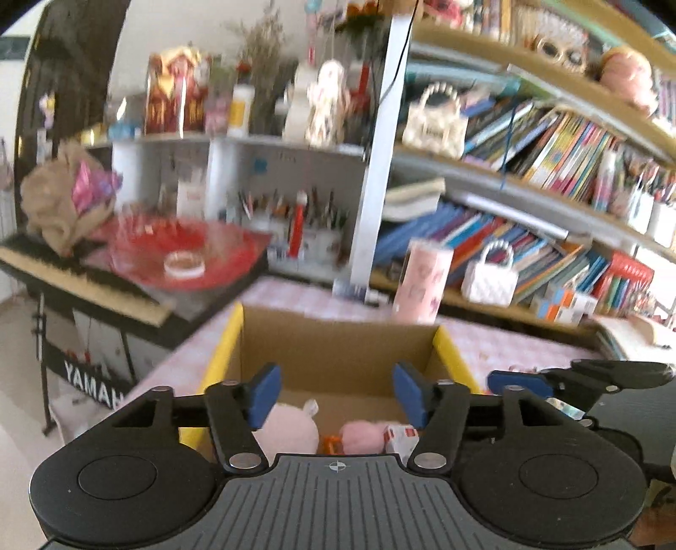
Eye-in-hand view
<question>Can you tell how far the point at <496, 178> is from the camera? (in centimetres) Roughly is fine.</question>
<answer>around 55 centimetres</answer>
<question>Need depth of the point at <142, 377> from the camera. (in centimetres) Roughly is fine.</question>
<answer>around 104 centimetres</answer>
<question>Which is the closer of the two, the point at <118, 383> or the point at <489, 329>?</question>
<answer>the point at <489, 329></answer>
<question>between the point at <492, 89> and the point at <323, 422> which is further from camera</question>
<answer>the point at <492, 89></answer>
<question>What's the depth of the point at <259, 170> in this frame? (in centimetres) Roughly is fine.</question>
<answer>around 91 centimetres</answer>
